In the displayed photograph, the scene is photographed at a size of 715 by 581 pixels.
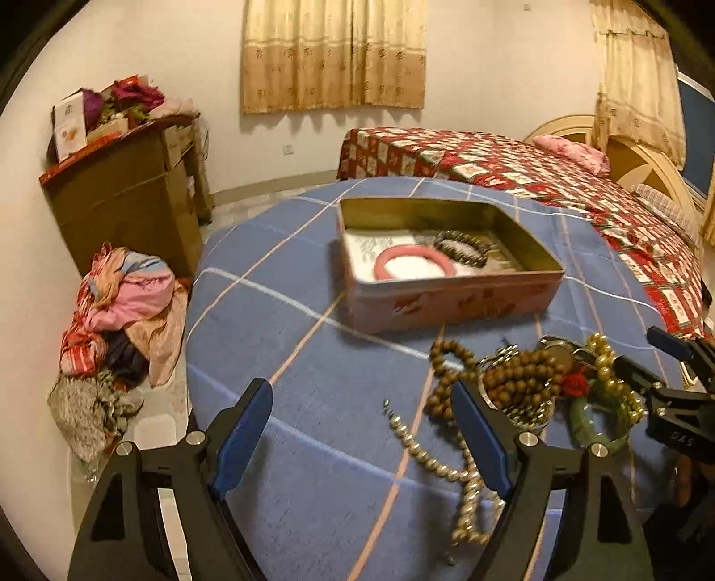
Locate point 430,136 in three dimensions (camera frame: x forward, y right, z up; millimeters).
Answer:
(1082, 327, 809)

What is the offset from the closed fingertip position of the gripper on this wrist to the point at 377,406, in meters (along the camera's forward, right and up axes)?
(0.029, 0.010, -0.025)

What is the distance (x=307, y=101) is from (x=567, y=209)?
2.005 meters

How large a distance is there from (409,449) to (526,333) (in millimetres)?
150

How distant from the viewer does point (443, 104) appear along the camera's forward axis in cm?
201.5

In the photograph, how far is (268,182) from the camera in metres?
2.007

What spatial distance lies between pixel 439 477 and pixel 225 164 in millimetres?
2322

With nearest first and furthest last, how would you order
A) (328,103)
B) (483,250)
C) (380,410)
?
(380,410)
(483,250)
(328,103)

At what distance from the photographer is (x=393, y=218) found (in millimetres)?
311

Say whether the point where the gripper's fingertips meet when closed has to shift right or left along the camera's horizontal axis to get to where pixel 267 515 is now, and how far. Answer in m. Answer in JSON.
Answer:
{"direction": "left", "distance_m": 0.046}

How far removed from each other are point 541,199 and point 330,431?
0.632 m

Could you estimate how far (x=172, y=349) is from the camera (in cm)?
83.9

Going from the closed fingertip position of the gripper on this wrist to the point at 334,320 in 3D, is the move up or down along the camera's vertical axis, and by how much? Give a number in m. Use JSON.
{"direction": "up", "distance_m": 0.025}

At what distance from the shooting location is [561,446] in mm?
131

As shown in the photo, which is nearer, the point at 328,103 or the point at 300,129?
the point at 328,103

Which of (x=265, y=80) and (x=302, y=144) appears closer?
(x=265, y=80)

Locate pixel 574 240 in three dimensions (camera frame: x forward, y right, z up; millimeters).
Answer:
(336, 345, 109)

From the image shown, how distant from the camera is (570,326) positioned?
0.707ft

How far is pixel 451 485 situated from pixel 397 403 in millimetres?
62

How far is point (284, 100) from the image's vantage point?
61.28 inches

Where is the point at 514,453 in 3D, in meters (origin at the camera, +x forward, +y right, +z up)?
(0.063, 0.045, -0.042)

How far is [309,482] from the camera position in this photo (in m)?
0.117

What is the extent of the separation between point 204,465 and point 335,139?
243.2 cm

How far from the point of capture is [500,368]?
0.155 m

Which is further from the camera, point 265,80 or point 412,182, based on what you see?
point 265,80

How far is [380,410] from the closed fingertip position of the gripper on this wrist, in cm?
4.0

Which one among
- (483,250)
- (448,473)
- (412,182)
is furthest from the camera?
(412,182)
